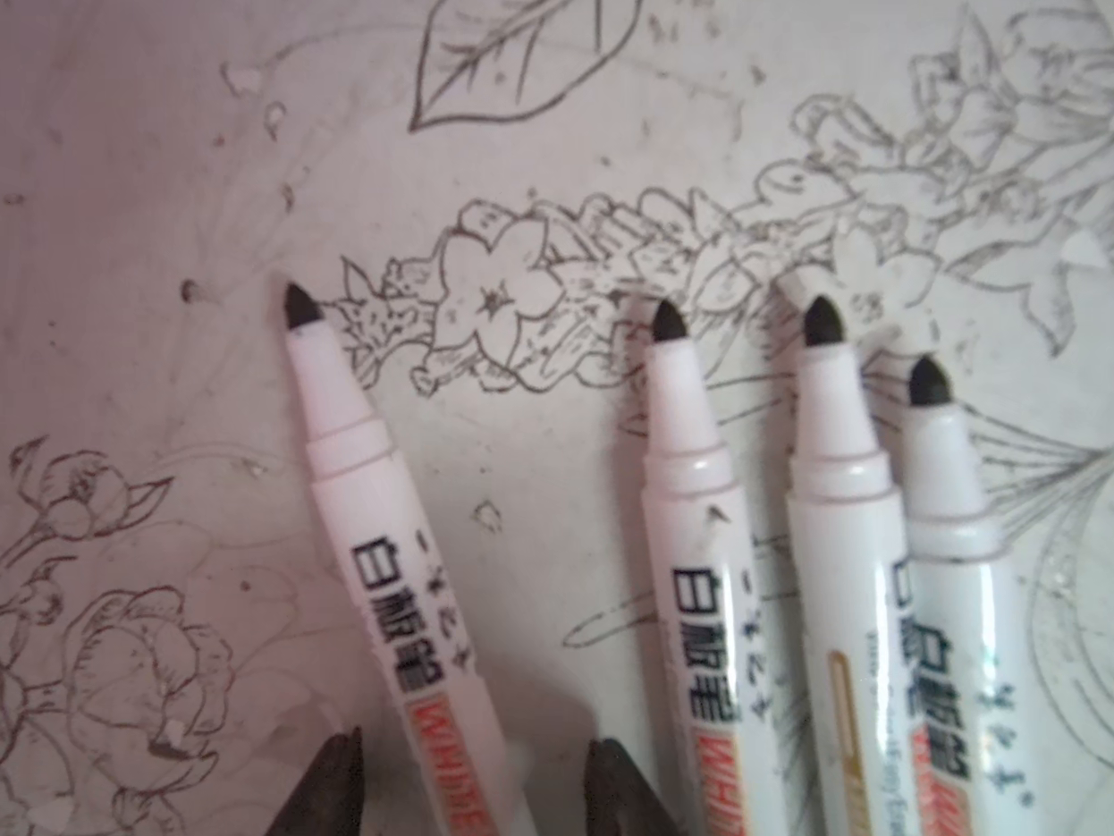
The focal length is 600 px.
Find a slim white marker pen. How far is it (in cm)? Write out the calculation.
Position in the image: (359, 478)
Edge pixels: (376, 652), (463, 621)
Apparent size = sqrt((463 - 376)^2 + (652 - 621)^2) = 92 px
Real size: about 1.4 cm
Distance from the camera = focal length * real size / apparent size = 600 * 1.4 / 92 = 9.1 cm
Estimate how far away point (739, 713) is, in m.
0.082
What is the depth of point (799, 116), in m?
0.085
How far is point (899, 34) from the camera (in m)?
0.084
